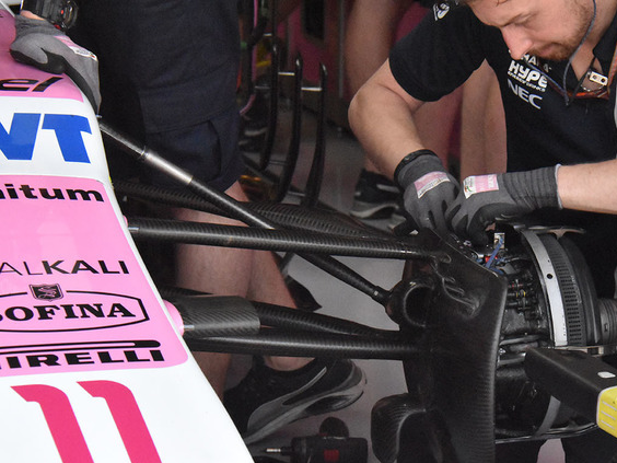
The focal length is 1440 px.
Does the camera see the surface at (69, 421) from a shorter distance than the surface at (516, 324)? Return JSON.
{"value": true}
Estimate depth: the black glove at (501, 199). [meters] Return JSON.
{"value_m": 2.57}
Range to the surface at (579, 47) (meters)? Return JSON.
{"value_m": 2.69}
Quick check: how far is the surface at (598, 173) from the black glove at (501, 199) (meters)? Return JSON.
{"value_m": 0.18}
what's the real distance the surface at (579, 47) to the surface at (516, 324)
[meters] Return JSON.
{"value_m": 0.59}
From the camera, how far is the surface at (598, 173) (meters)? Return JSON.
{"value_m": 2.57}
